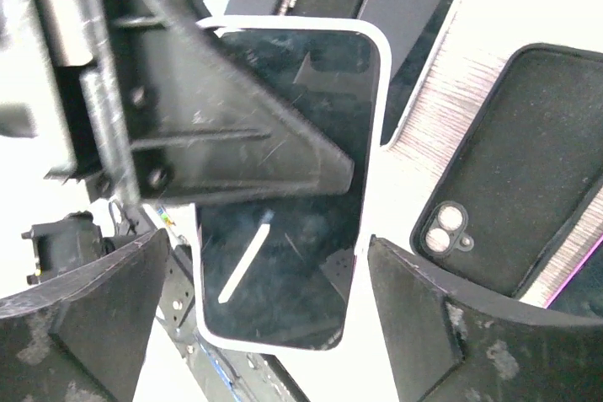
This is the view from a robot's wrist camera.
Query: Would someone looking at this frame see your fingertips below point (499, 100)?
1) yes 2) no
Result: 1
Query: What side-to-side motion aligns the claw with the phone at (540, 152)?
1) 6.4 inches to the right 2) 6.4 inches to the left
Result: 1
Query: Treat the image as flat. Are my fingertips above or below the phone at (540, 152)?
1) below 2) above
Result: 1
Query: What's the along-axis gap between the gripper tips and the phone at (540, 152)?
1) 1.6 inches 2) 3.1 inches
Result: 2
